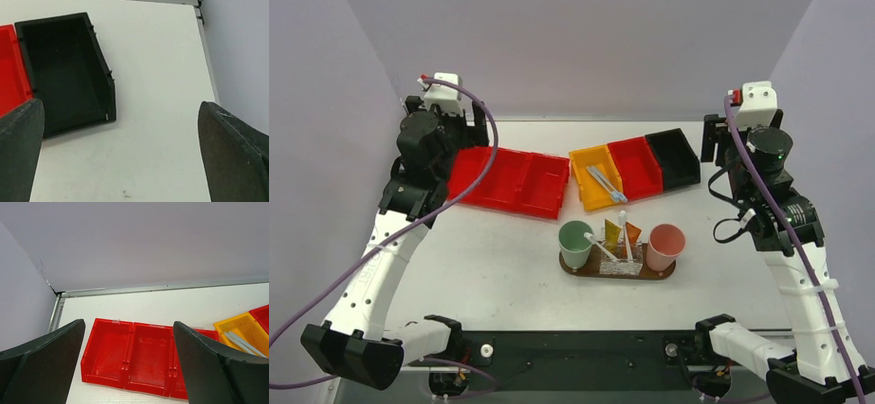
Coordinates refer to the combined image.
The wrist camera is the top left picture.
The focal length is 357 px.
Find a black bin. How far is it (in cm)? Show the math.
Location: (65, 67)
Opposite edges: (55, 17), (83, 127)
Span in pixels = sqrt((83 - 55)^2 + (127 - 17)^2) = 114 px
Real span: about 18.0 cm
Distance = focal length * real span / span in pixels = 357 * 18.0 / 114 = 56.4 cm
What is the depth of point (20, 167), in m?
0.115
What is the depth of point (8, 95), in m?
0.572
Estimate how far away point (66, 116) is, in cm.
57.0
